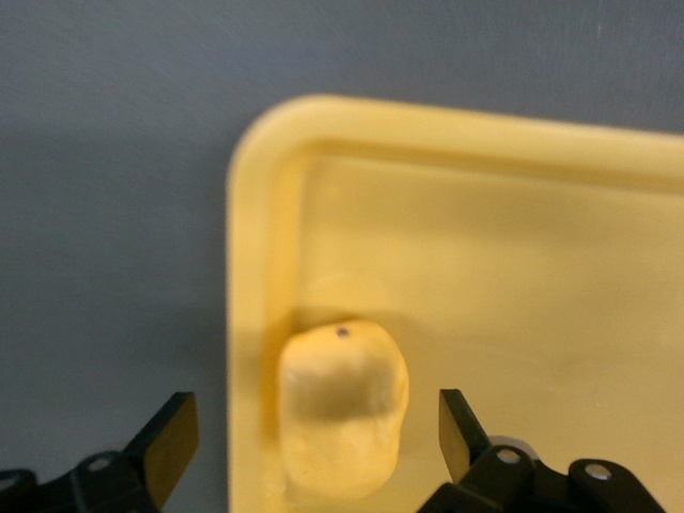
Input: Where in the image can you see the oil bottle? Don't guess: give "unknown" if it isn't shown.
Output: unknown
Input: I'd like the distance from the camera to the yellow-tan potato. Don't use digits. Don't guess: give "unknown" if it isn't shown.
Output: Eighteen centimetres.
